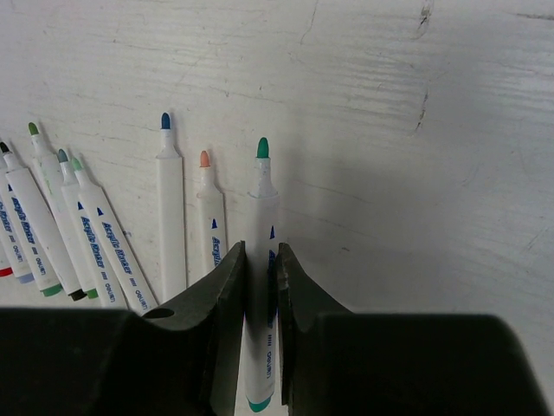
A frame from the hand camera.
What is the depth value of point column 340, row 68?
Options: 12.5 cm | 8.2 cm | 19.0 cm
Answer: 12.5 cm
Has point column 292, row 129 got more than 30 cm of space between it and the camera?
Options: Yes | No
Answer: No
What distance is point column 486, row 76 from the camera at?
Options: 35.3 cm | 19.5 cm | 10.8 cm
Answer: 10.8 cm
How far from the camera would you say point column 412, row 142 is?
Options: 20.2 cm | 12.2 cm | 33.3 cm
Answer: 12.2 cm
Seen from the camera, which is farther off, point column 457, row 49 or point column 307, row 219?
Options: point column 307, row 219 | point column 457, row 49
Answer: point column 307, row 219
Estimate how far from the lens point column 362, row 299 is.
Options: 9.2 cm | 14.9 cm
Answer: 14.9 cm
